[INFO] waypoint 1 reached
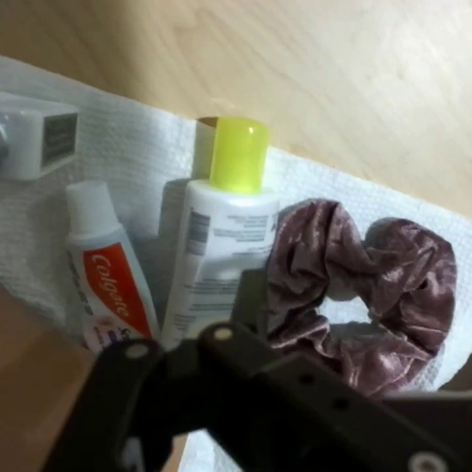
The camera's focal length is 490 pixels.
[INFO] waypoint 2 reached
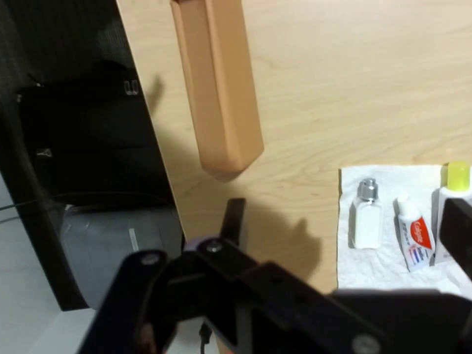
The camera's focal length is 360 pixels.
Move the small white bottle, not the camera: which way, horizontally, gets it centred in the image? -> left
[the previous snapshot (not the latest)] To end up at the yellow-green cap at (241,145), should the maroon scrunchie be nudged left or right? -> left
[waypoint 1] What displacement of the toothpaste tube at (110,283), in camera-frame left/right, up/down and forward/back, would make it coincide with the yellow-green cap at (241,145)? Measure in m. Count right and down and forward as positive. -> 0.056, -0.057, -0.009
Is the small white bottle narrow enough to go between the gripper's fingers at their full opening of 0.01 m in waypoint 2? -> No.
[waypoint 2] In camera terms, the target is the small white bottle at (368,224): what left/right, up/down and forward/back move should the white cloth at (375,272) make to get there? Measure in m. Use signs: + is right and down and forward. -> -0.015, -0.062, -0.023
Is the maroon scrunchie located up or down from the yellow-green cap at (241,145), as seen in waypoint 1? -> down
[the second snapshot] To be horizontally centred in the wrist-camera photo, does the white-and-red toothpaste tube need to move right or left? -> left
